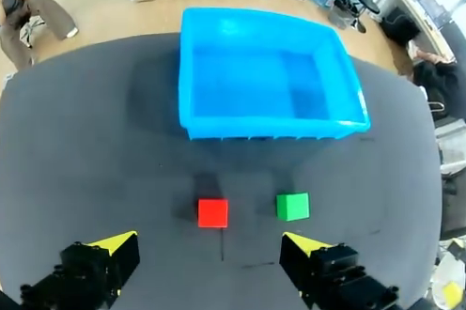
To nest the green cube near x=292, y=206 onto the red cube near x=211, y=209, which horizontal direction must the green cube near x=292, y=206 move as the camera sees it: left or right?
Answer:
Left.
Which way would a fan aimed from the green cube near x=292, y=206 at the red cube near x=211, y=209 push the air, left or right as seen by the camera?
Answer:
Left.
